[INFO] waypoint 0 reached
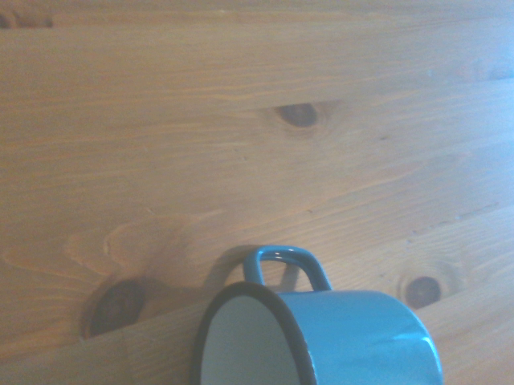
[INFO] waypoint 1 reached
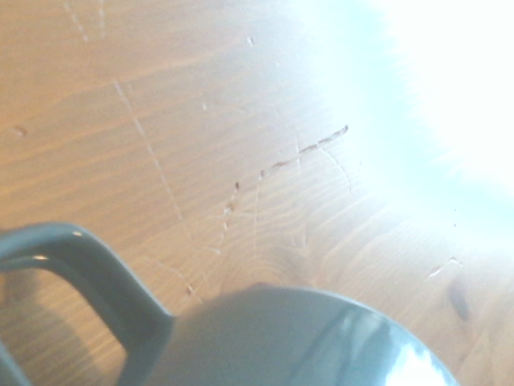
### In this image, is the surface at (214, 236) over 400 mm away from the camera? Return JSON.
{"estimate": false}

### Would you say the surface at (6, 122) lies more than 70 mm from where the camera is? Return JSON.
{"estimate": true}

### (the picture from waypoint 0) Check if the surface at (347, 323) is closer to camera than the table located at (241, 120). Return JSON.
{"estimate": true}

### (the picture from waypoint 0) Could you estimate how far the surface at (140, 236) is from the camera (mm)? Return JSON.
{"estimate_mm": 226}

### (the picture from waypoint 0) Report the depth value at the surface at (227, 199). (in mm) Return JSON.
{"estimate_mm": 249}

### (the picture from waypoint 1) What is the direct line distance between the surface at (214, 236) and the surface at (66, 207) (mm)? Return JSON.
{"estimate_mm": 58}

